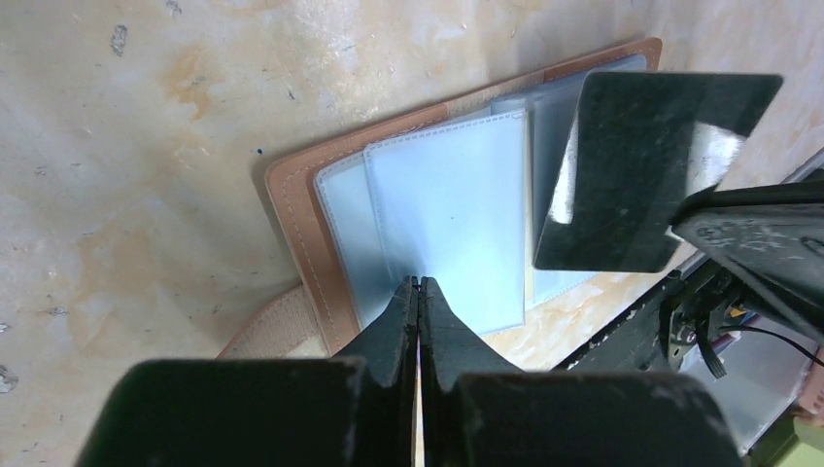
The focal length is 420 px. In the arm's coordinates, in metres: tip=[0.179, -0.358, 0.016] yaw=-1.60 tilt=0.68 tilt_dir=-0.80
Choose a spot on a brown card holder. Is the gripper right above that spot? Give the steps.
Brown card holder: pixel (290, 175)
Going straight down, the gripper lands at: (409, 279)
Gap right in the image ≈ -0.039 m
Gap up in the image ≈ 0.046 m
Image right, in the arm's axes = (cos(yaw), sin(yaw)) = (cos(-1.60), sin(-1.60)) = (-0.029, -1.000)
Image up, in the arm's axes = (-sin(yaw), cos(yaw)) = (1.000, -0.029)
Move = gap right × image right + gap up × image up = -0.039 × (-0.029, -1.000) + 0.046 × (1.000, -0.029) = (0.047, 0.038) m
New position = tip + move = (0.179, -0.358) + (0.047, 0.038) = (0.226, -0.320) m
Distance to move = √(0.047² + 0.038²) = 0.060 m
Lined up (within 0.02 m)? 0.060 ≥ 0.02, so no
